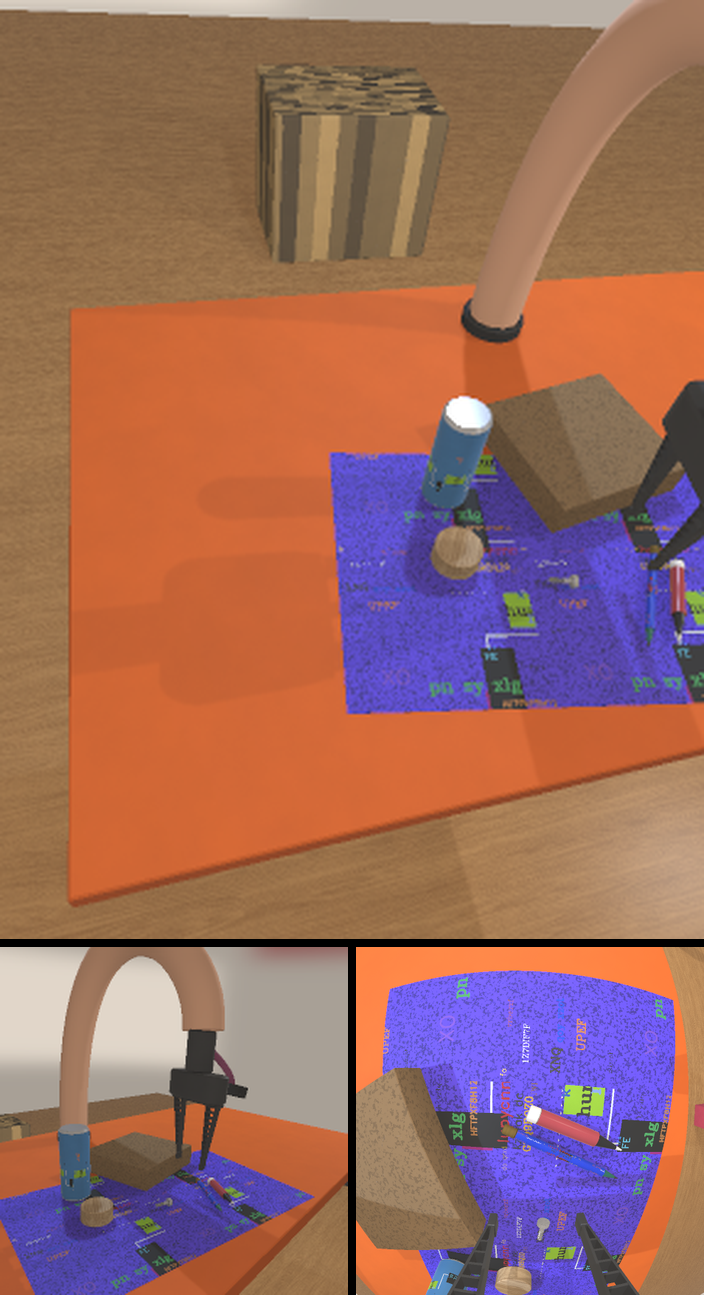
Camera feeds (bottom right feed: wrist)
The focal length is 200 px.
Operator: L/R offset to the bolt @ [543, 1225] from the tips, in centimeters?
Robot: right 1.0cm
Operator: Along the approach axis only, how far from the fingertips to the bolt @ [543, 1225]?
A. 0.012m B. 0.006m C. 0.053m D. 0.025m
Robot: C
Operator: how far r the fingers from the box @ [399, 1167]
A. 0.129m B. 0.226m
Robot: A
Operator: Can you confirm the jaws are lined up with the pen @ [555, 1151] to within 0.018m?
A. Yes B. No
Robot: B
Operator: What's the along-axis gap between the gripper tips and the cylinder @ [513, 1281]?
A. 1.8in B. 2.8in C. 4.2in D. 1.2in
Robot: A
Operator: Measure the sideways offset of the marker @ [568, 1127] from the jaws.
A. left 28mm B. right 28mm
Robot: B
